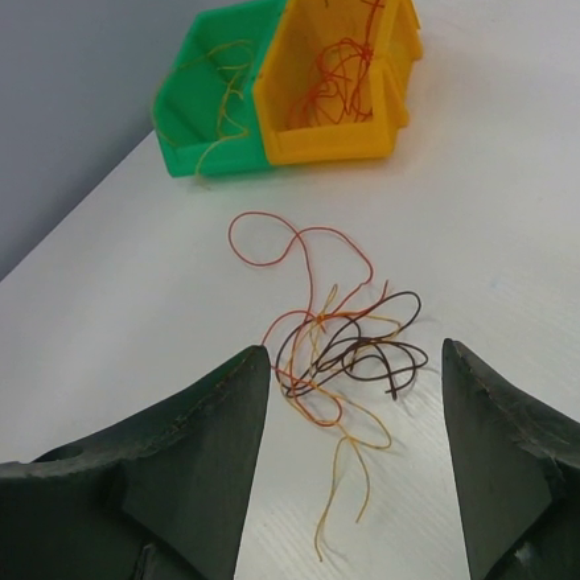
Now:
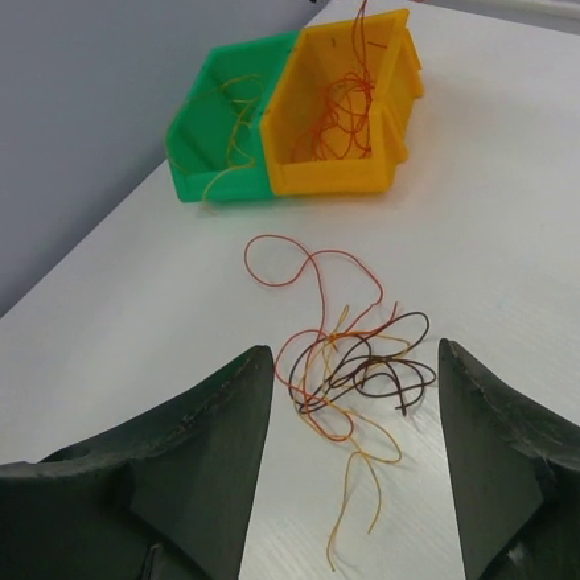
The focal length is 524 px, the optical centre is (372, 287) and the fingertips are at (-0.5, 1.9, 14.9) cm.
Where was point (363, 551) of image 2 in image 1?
[353, 540]
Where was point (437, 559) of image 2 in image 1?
[429, 548]
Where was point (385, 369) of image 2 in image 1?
[374, 351]
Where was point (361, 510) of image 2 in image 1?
[349, 497]
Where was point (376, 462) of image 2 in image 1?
[365, 448]
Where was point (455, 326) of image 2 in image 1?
[447, 307]
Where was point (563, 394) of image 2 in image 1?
[560, 377]
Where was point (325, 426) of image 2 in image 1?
[313, 410]
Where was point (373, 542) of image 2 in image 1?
[362, 530]
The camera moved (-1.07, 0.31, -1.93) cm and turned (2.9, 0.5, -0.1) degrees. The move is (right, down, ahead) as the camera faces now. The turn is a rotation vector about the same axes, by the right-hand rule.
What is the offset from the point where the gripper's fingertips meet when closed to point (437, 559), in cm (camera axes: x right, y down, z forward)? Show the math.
Match in image 1: (429, 548)
Lens distortion: small
Corrected for the turn = (429, 548) rotated by (-2.9, -0.5, 0.1) degrees = (425, 582)
Shift in y = 582 - 559 = 23 px
Pixels from centre = 582 - 287 = 295 px
Depth = (focal length * move down - pixels from centre * move ahead) / shift = (524 * 0.31 - 295 * (-1.93)) / 23 = (162.44 - (-569.35)) / 23 = 731.79 / 23 = 31.8 cm
Right of the camera: about 4.0 cm
Down from the camera: about 16.7 cm
From the fingertips = (right, down, depth) - fingertips = (4.0, 16.7, 31.8) - (-0.5, 1.9, 14.9) = (4.5, 14.8, 16.9) cm
Between the fingers? no
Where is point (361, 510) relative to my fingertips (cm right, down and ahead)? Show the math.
Match in image 1: (349, 497)
Lens distortion: small, but the point shifts too little to triangulate reliably
Estimated depth: about 34.5 cm
Right of the camera = (x - centre x) * depth / focal length = (361 - 372) * 34.5 / 524 = -0.7 cm
Down from the camera = (y - centre y) * depth / focal length = (510 - 287) * 34.5 / 524 = 14.7 cm
From the fingertips = (right, down, depth) - fingertips = (-0.7, 14.7, 34.5) - (-0.5, 1.9, 14.9) = (-0.2, 12.8, 19.6) cm
Between the fingers? no
